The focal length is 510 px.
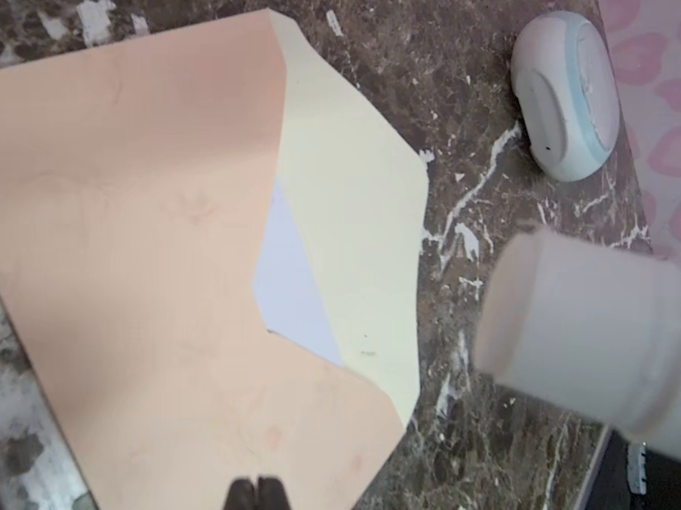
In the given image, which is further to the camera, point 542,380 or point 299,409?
point 299,409

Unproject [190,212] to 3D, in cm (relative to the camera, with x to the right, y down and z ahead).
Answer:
(-4.4, -1.2, 14.2)

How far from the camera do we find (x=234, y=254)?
15.3 cm

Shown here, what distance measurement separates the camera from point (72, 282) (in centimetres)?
11.5

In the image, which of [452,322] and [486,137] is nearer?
[452,322]

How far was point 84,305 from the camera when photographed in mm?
117

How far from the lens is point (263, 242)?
0.535 ft

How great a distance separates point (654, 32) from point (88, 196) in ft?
2.188

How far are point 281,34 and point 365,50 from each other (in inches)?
2.43

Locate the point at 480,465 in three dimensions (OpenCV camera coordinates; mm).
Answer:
(65, 96, 273)

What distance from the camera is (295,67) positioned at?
0.587 ft

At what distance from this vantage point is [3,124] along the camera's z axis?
0.340 feet

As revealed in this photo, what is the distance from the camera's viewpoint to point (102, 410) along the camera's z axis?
12.0 cm

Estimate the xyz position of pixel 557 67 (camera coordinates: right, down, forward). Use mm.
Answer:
(128, -108, 330)

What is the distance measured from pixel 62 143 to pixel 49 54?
0.022 metres

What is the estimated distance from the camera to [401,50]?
250 mm

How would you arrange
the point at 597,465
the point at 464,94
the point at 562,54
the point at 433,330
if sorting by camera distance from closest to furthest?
1. the point at 433,330
2. the point at 464,94
3. the point at 562,54
4. the point at 597,465

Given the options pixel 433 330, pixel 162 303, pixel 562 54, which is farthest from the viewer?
pixel 562 54

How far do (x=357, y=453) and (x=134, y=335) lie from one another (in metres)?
0.102

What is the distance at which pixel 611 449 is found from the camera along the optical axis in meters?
0.413

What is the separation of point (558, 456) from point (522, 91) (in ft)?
0.703

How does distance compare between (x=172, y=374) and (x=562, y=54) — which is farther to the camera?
(x=562, y=54)

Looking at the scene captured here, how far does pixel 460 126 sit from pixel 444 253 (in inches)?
2.85
